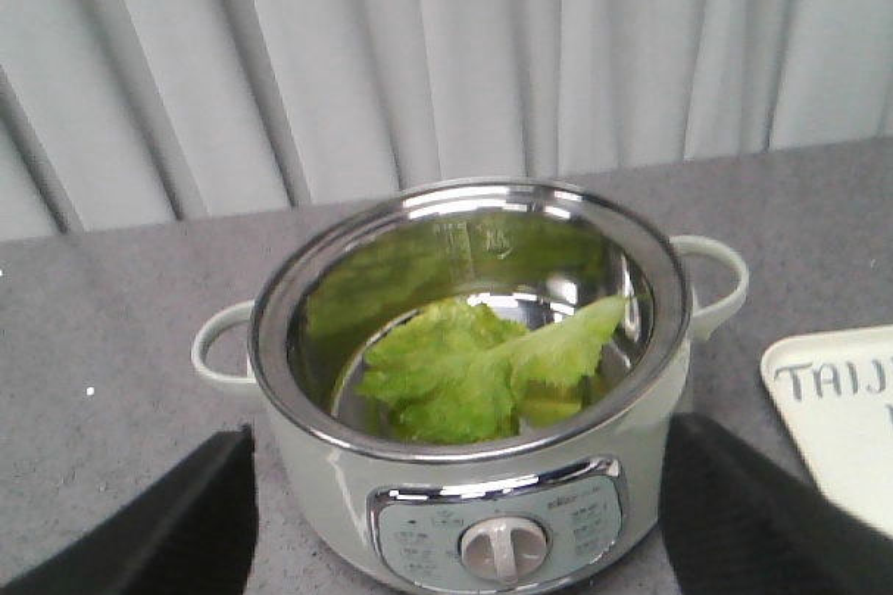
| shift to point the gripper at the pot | 3 cm right / 14 cm down. |
